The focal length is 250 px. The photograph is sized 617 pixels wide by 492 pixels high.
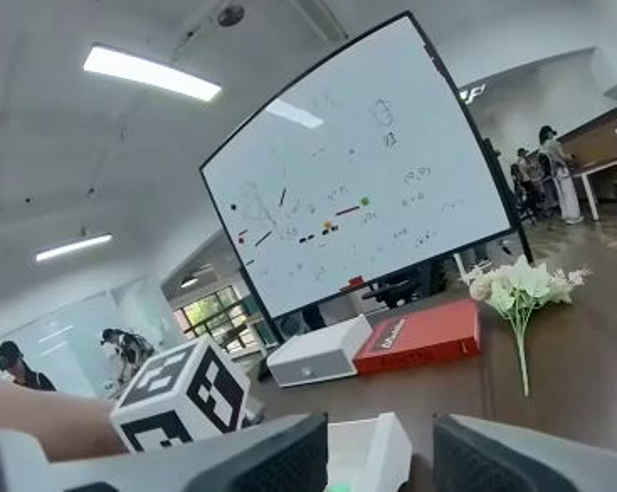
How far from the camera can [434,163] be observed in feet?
2.577

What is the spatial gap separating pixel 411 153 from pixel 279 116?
1.914 feet

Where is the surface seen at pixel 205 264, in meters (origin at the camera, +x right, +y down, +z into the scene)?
(-2.001, 0.318, 5.021)

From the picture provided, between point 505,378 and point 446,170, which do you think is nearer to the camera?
point 505,378

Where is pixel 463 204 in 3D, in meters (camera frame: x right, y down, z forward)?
(0.504, -0.159, 0.751)

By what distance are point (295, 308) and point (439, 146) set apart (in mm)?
922

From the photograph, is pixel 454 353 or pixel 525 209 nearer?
pixel 454 353

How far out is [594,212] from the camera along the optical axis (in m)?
1.982

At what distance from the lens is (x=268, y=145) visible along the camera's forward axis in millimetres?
1138

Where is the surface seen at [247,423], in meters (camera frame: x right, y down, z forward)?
(-0.055, 0.136, 0.174)

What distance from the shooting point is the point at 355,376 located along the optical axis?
1.519ft

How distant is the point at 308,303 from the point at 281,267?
20.7 centimetres

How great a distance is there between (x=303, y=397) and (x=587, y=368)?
1.686ft

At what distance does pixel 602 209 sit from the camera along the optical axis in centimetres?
199.6

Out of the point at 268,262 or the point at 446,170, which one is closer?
the point at 446,170

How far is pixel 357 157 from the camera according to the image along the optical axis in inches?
36.70

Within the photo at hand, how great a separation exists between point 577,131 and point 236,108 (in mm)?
4623

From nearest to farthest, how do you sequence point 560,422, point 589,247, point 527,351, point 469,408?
point 560,422 < point 469,408 < point 527,351 < point 589,247

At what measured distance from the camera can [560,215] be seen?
112.17 inches

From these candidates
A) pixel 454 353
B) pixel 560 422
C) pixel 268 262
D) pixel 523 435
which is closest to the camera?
pixel 523 435

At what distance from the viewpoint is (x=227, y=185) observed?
130.1cm

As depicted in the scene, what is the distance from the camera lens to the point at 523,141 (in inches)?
104.62

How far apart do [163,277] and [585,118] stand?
7071 mm
